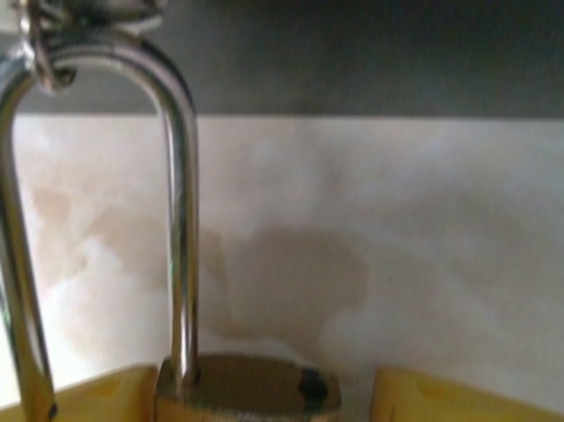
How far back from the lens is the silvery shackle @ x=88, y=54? 4.8 cm
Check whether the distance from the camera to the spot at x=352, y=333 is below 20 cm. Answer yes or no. yes
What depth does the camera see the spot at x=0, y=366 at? 10.7 cm
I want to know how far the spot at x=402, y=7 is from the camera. 5.1 cm
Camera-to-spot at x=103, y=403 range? 7.4 cm
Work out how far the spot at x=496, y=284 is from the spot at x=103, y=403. 7.2 cm
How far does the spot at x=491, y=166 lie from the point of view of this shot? 9.4 cm
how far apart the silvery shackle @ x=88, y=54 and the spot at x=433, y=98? 5.7 cm
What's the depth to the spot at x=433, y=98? 8.2 cm
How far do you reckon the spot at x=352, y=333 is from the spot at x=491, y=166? 4.2 cm
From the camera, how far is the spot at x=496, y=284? 9.3 cm
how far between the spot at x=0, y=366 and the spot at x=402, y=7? 11.1 cm
